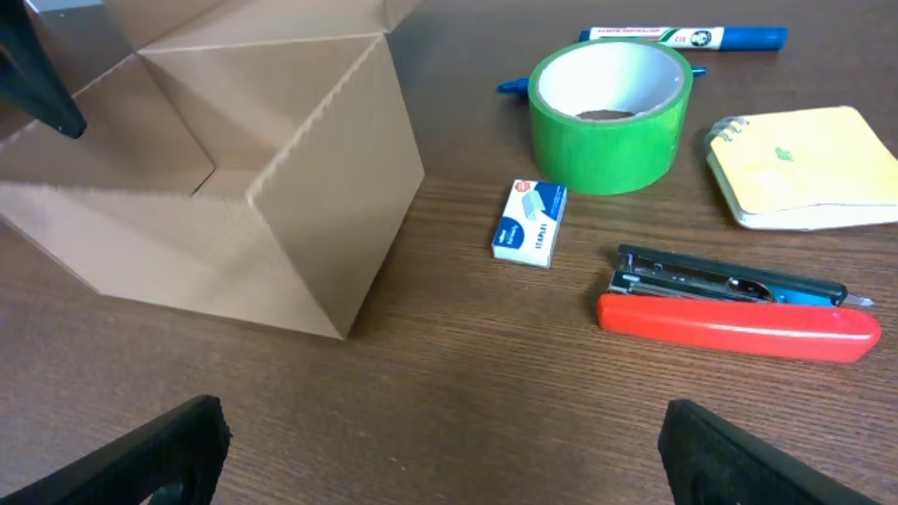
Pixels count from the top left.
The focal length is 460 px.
To line the yellow notepad at pixel 803,163 up vertically with the green tape roll at pixel 606,156 in the picture, must the yellow notepad at pixel 803,163 slide to the left?
A: yes B: no
A
Suppose the image is mirrored top-to-bottom; is the blue marker at pixel 721,37 then positioned lower in it than the yellow notepad at pixel 803,163?
A: no B: yes
B
From the camera's view, can you rule out the green tape roll at pixel 606,156 being to the right of the yellow notepad at pixel 803,163?
A: yes B: no
A
If you crop this photo a little at a time from the top edge, which of the yellow notepad at pixel 803,163 or the blue marker at pixel 721,37 gets cut off first?
A: the blue marker B: the yellow notepad
A
